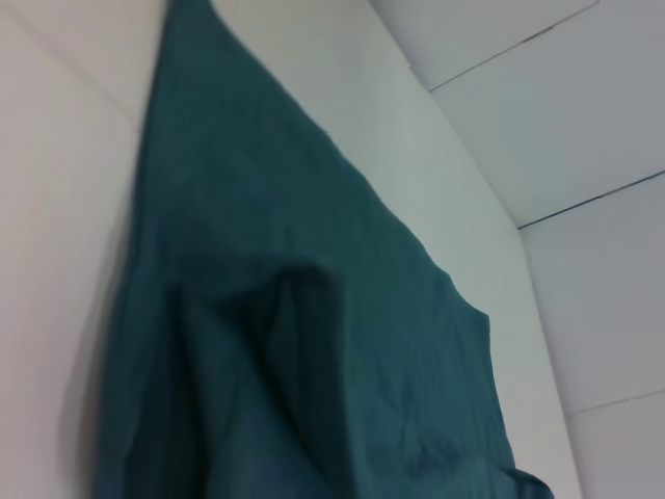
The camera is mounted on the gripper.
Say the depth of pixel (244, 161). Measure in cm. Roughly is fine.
Approximately 42 cm.
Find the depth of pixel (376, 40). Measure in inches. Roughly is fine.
Approximately 33 in.
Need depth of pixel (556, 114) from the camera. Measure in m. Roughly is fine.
Approximately 1.03 m.
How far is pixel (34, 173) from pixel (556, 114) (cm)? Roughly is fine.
Approximately 92 cm.
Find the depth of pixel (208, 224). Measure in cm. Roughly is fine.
Approximately 36 cm.
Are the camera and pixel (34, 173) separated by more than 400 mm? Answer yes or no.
No.
